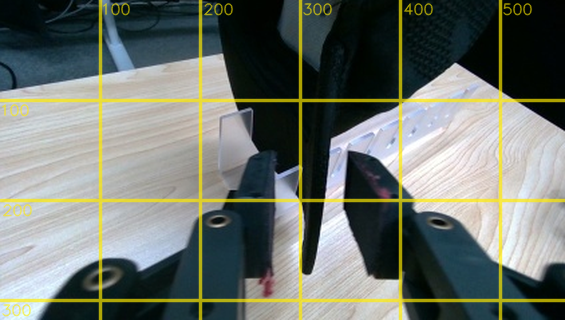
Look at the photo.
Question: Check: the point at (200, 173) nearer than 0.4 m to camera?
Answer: yes

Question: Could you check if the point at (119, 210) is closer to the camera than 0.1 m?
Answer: no

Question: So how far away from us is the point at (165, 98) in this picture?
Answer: approx. 0.31 m

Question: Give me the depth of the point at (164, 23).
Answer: approx. 1.63 m

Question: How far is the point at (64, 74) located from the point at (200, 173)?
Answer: approx. 1.33 m

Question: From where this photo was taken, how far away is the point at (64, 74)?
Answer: approx. 1.22 m

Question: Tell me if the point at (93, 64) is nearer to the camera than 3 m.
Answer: yes

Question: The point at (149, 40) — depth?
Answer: approx. 1.49 m

